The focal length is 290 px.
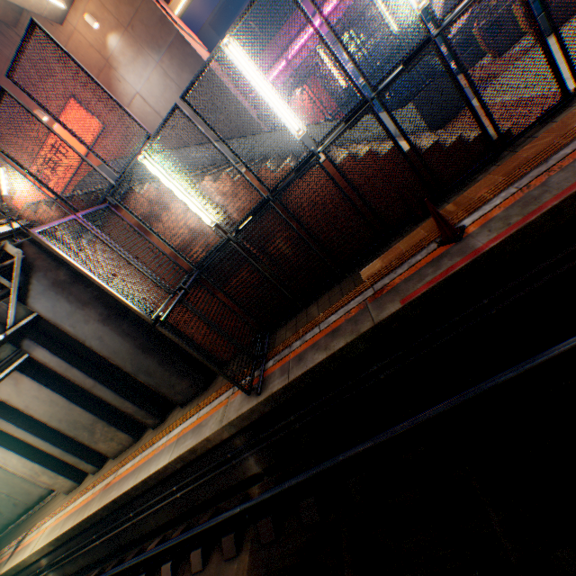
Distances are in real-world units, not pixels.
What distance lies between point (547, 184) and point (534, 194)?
218 millimetres

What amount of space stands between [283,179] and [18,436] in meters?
12.1

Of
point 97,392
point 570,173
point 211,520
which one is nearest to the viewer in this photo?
point 570,173

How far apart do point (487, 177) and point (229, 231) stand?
523 cm

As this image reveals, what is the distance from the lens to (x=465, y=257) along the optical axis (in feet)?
14.4

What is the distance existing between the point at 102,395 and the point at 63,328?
2.47 metres

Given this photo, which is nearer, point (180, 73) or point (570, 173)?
point (570, 173)

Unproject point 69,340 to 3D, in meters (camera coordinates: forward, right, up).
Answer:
(8.16, -6.18, -1.49)

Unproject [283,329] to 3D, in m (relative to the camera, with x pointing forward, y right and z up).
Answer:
(7.32, -0.10, -1.06)

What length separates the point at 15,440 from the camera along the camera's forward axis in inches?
407

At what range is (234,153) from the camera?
18.7ft

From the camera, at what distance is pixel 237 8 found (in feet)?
101

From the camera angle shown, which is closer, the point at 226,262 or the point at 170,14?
the point at 226,262

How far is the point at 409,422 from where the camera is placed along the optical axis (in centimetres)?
417

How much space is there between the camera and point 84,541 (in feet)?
29.0

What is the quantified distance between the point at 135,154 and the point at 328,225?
418 centimetres

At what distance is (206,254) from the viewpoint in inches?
264

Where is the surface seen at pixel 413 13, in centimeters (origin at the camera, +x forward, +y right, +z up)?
(464, 202, 442)

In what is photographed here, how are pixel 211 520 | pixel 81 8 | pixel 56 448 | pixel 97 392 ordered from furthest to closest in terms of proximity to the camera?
pixel 81 8
pixel 56 448
pixel 97 392
pixel 211 520

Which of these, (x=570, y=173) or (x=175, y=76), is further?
(x=175, y=76)

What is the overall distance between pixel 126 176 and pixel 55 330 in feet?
16.8

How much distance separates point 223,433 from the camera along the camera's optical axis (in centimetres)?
636

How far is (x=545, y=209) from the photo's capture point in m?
3.91
